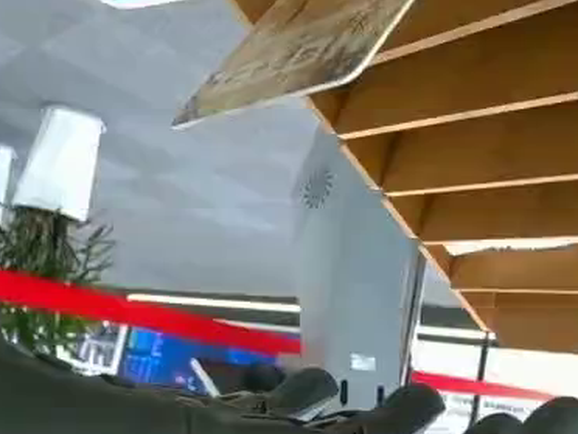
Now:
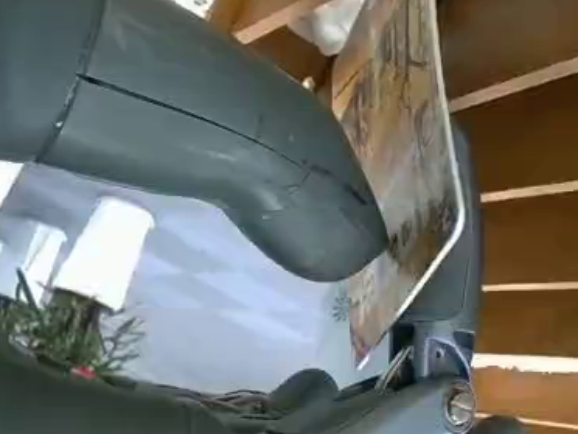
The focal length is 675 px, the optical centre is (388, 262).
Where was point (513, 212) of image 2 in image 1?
[500, 117]
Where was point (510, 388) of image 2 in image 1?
[504, 263]
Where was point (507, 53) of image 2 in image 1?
out of view
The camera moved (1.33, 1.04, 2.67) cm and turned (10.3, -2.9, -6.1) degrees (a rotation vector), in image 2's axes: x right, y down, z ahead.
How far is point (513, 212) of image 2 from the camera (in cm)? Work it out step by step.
Same point in image 1: (500, 117)
Lens distortion: small
With the camera's turn undone = (500, 117) rotated by (-10.3, 2.9, 6.1) degrees = (541, 254)
Shift in y = 254 − 212 = 42 px
Pixels from centre = 254 − 262 = -8 px
Depth = (focal length × move down − pixels from centre × move ahead) ÷ shift = (675 × 1.04 − (-8) × 2.67) ÷ 42 = (702 − (-21.36)) ÷ 42 = 723.36 ÷ 42 = 17.2 cm
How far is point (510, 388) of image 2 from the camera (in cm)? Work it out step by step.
Same point in image 1: (504, 263)
Lens distortion: small
With the camera's turn undone = (504, 263) rotated by (-10.3, 2.9, 6.1) degrees = (535, 401)
Shift in x = 535 − 510 = 25 px
Pixels from centre = 535 − 388 = 147 px
Depth = (focal length × move right − pixels from centre × move ahead) ÷ shift = (675 × 1.33 − 147 × 2.67) ÷ 25 = (897.75 − 392.49) ÷ 25 = 505.26 ÷ 25 = 20.2 cm
